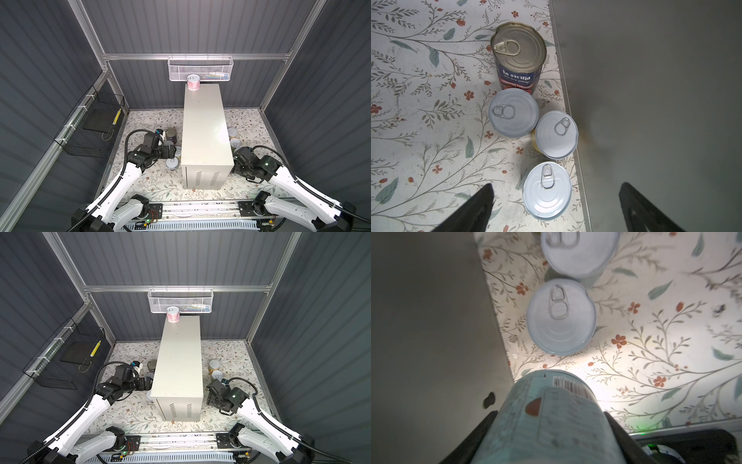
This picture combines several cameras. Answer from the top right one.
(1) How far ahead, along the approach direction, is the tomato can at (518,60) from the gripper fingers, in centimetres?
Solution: 12.9
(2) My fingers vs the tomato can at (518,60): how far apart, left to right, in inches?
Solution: left by 1.9
